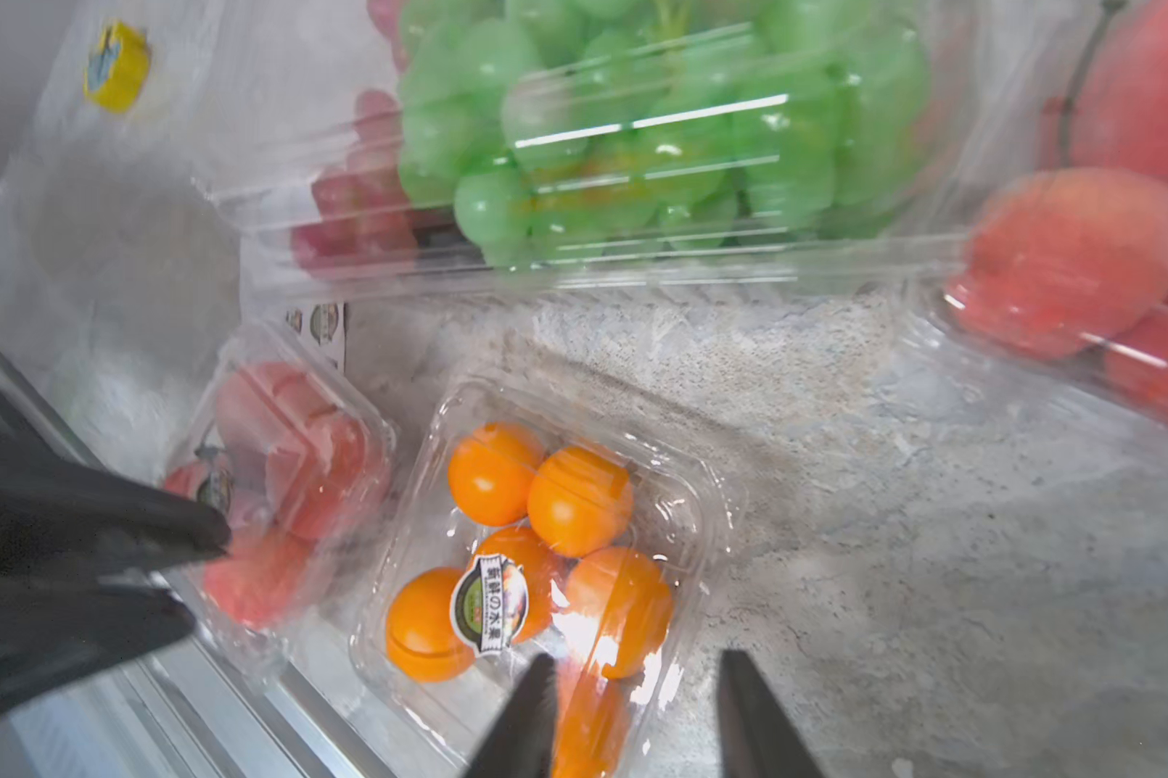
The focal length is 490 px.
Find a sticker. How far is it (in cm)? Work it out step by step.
Position in the image: (490, 593)
Opposite edges: (458, 584), (522, 625)
Size in pixels = sqrt((522 - 458)^2 + (625 - 584)^2) = 76 px
Real size ≈ 2.4 cm
Depth = focal length * real size / size in pixels = 490 * 2.4 / 76 = 15.5 cm
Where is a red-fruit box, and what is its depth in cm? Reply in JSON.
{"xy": [287, 448], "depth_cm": 17.7}
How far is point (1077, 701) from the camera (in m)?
0.116
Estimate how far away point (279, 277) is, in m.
0.256
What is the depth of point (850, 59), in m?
0.089
